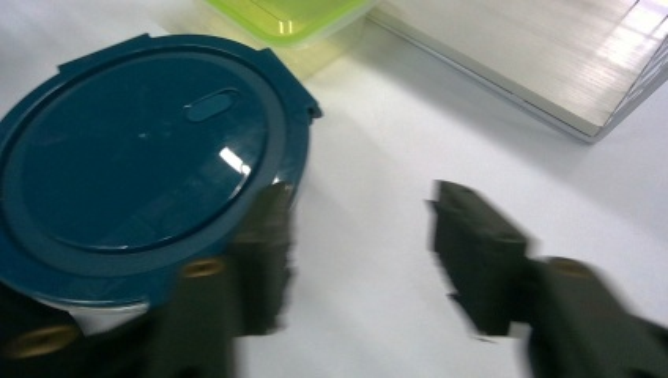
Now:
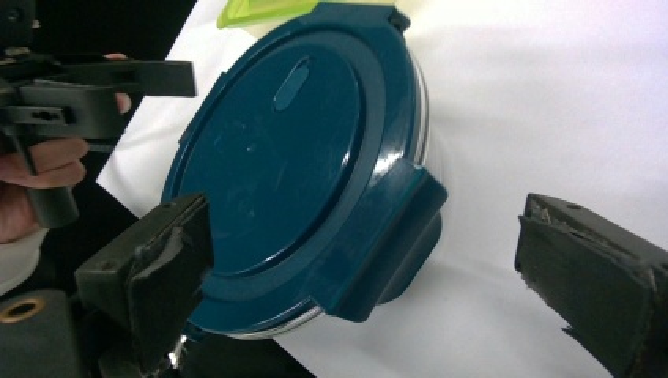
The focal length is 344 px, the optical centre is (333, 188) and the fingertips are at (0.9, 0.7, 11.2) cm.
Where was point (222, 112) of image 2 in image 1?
[122, 76]
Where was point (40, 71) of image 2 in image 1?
out of view
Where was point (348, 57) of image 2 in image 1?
[267, 112]
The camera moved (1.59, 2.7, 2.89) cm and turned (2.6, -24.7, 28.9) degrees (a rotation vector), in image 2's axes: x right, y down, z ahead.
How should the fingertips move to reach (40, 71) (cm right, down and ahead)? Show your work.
Match in image 1: out of view, so can't triangulate
Depth by eye ≈ 20.4 cm
Right of the camera ≈ -17.6 cm
Down from the camera ≈ -7.0 cm
Offset = (right, down, depth) - fingertips = (-17.6, -7.0, 20.4) - (0.9, 0.7, 11.2) = (-18.5, -7.7, 9.2) cm
Between the fingers? no
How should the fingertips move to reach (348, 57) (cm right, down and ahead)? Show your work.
Match in image 1: (267, 112)
Lens distortion: small
Corrected for the turn = (267, 112) rotated by (-2.6, 24.7, -28.9) degrees = (387, 132)
Disparity in y = 132 - 57 = 75 px
Pixels from centre = 132 - 188 = -56 px
Depth = (focal length * move down - pixels from centre * move ahead) / disparity = (344 * 2.7 - (-56) * 2.89) / 75 = (928.8 - (-161.84)) / 75 = 1090.64 / 75 = 14.5 cm
Right of the camera = (x - centre x) * depth / focal length = (348 - 333) * 14.5 / 344 = 0.6 cm
Down from the camera = (y - centre y) * depth / focal length = (57 - 188) * 14.5 / 344 = -5.5 cm
Offset = (right, down, depth) - fingertips = (0.6, -5.5, 14.5) - (0.9, 0.7, 11.2) = (-0.3, -6.2, 3.3) cm
Between the fingers? no
